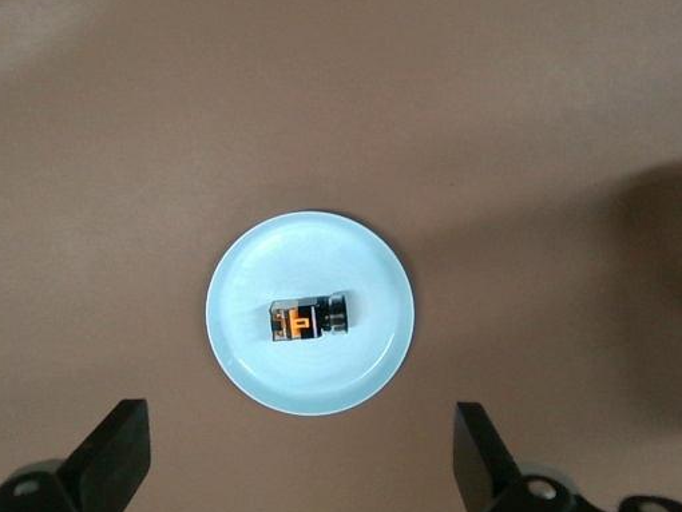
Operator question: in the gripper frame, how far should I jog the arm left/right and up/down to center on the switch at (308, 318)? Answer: left 1.3 centimetres, then down 3.4 centimetres
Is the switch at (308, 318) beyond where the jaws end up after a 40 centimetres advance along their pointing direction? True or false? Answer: false
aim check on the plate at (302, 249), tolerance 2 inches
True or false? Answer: true
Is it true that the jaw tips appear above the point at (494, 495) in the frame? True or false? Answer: true
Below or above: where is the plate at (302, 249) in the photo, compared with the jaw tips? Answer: above
